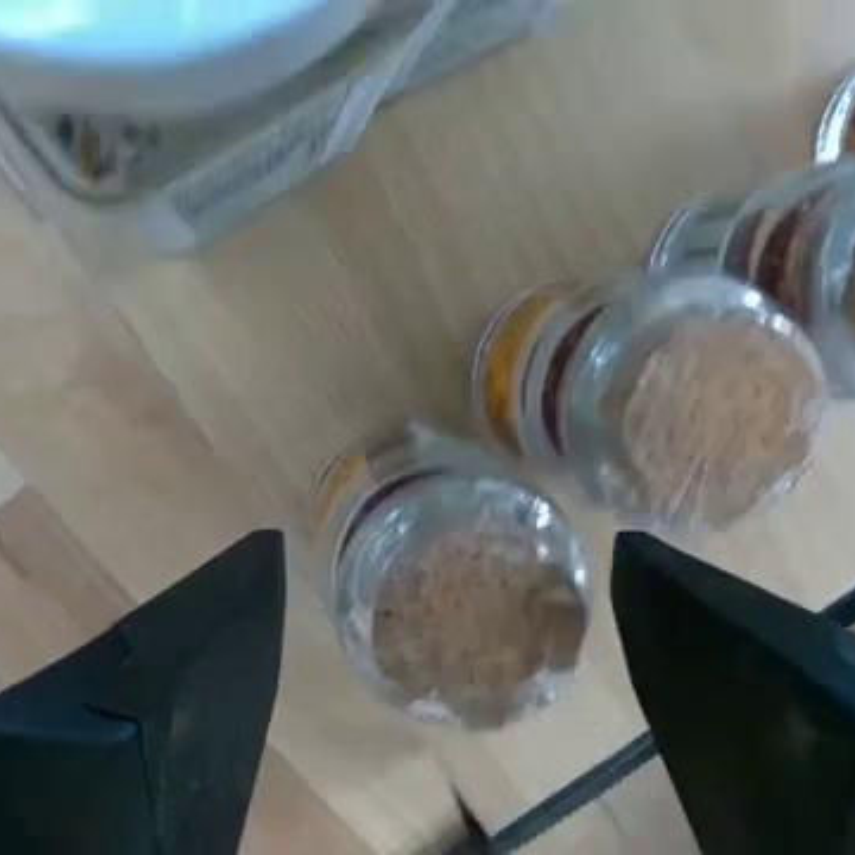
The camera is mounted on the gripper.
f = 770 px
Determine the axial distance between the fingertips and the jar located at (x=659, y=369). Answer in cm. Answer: About 0.8 cm.
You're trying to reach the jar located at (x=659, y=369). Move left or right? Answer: Pretty sure it's right.
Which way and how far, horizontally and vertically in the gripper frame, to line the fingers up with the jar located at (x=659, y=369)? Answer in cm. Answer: The gripper should go 2.8 cm right and 2.6 cm up.
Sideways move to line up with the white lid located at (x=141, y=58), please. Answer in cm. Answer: About 2.5 cm left.
